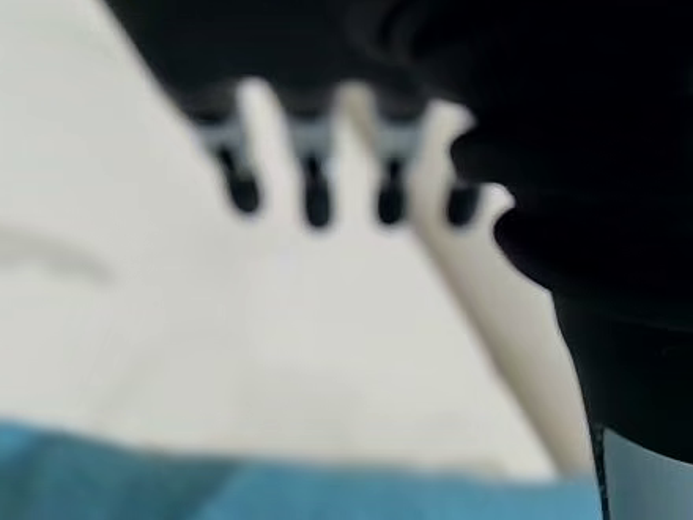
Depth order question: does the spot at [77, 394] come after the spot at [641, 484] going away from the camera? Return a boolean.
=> True
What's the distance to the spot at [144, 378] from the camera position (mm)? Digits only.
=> 248
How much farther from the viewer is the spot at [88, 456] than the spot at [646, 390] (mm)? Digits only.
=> 134
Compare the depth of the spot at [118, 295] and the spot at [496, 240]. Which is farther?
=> spot at [118, 295]
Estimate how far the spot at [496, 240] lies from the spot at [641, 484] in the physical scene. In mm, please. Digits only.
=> 52
